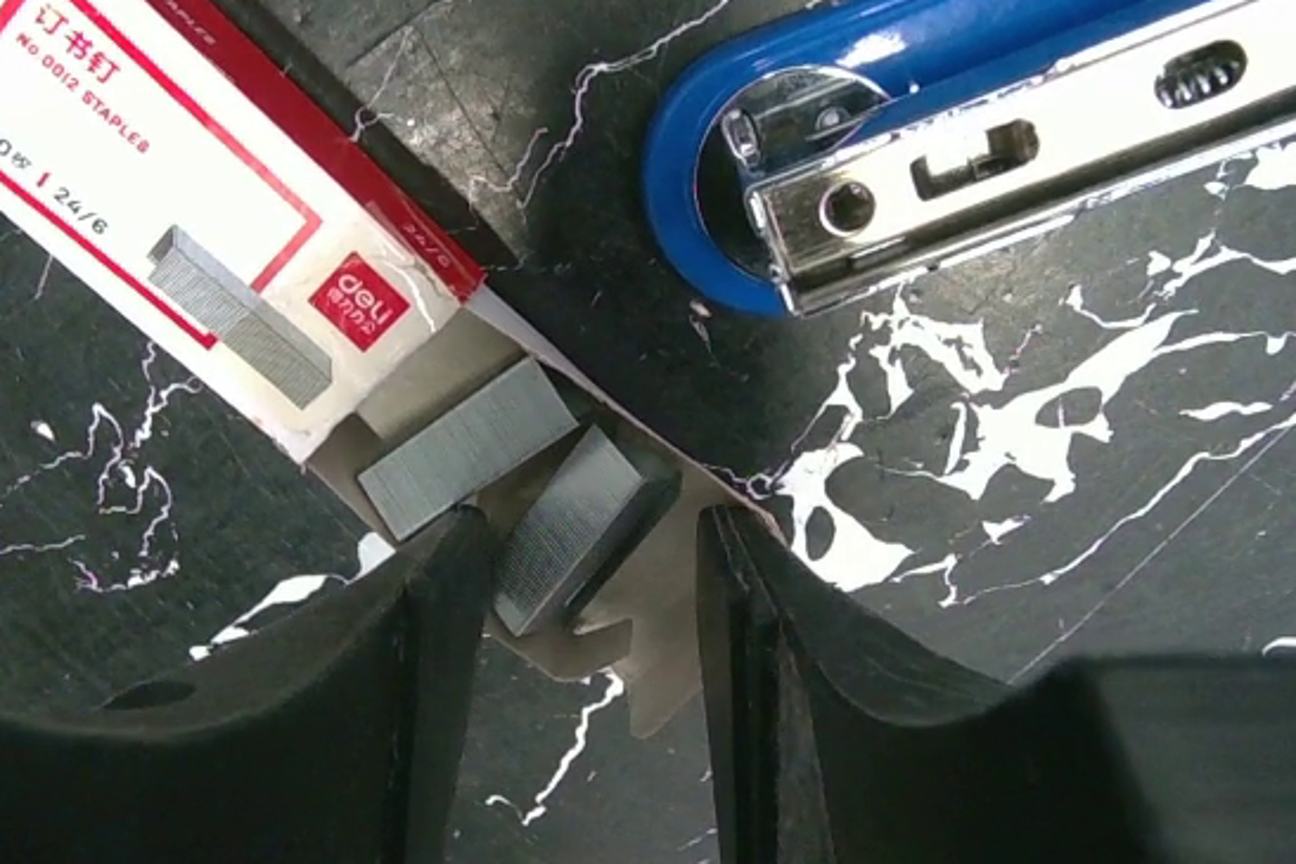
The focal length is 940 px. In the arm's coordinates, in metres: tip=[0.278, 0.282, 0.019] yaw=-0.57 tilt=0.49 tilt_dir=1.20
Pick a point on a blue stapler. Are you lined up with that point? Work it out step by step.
Blue stapler: pixel (1188, 17)
Where the gripper would land: (593, 522)
Offset right in the picture ≈ 0.064 m
Offset up in the picture ≈ 0.076 m
Picture right, in the arm's axes = (cos(yaw), sin(yaw)) = (cos(-0.57), sin(-0.57)) = (0.842, -0.540)
Picture up, in the arm's axes = (-sin(yaw), cos(yaw)) = (0.540, 0.842)
Move = offset right × picture right + offset up × picture up = 0.064 × (0.842, -0.540) + 0.076 × (0.540, 0.842) = (0.095, 0.029) m
New position = tip + move = (0.278, 0.282) + (0.095, 0.029) = (0.373, 0.311) m
Distance to move = √(0.095² + 0.029²) = 0.099 m
Lined up (within 0.02 m)? 0.099 ≥ 0.02, so no
